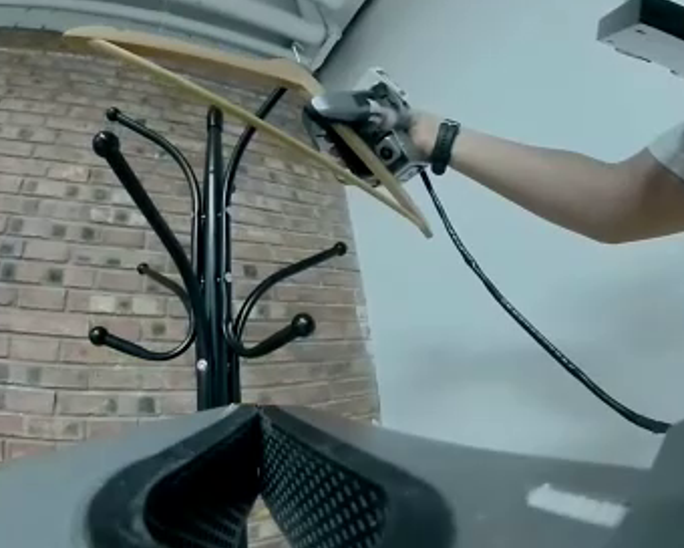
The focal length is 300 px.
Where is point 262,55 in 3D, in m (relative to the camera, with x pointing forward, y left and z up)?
(1.040, 0.273, 0.892)

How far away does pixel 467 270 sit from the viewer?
77.3 cm

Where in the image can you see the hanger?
[206,75]

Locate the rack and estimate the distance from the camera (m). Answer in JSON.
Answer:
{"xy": [214, 293], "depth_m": 0.315}

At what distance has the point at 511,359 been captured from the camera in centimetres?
66.4

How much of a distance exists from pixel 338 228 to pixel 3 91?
1.201 meters

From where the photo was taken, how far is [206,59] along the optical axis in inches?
8.27

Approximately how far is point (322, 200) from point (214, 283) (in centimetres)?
79.9

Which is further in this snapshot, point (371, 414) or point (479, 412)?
point (371, 414)

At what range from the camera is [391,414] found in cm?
89.9

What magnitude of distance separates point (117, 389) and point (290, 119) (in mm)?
1105

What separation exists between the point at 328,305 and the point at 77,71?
113.7 cm

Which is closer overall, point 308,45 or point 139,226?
point 139,226

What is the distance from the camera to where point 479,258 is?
0.749m

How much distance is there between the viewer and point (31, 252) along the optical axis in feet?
1.478

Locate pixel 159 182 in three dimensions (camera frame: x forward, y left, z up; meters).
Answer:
(0.708, 0.489, 0.257)

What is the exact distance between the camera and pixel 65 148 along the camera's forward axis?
552mm

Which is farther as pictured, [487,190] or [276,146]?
[276,146]

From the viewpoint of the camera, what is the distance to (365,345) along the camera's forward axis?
97.6 cm
